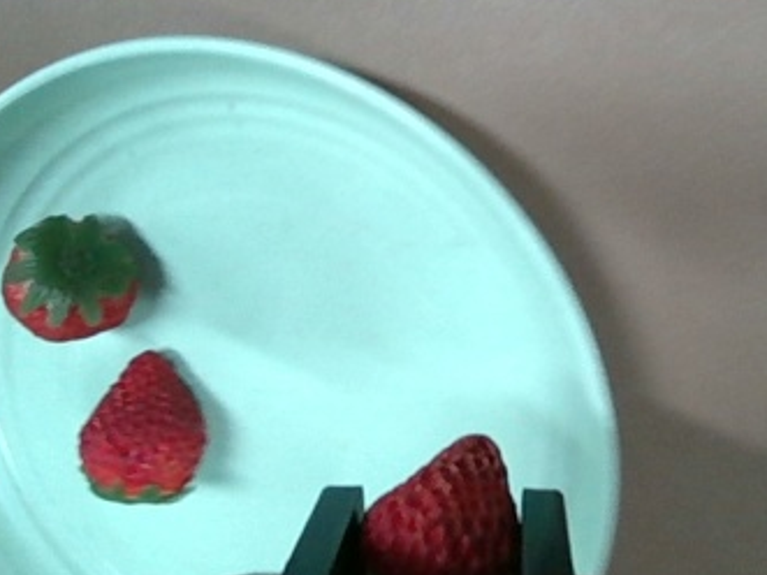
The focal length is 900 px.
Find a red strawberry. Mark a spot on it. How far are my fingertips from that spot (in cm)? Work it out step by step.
Where the fingertips would meet: at (439, 574), depth ≈ 16.4 cm
Red strawberry: at (142, 444), depth ≈ 22.7 cm
Forward = object depth - fingertip depth = 22.7 - 16.4 = 6.3 cm
Right of the fingertips ≈ -7.9 cm
Down from the fingertips ≈ -0.9 cm
Straight-line distance = sqrt(forward^2 + right^2 + down^2) = sqrt(6.3^2 + (-7.9)^2 + (-0.9)^2) = 10.1 cm
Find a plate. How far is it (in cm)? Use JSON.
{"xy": [362, 304], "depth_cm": 23.1}
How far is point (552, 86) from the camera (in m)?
0.21
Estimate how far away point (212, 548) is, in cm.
25.7
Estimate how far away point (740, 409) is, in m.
0.22
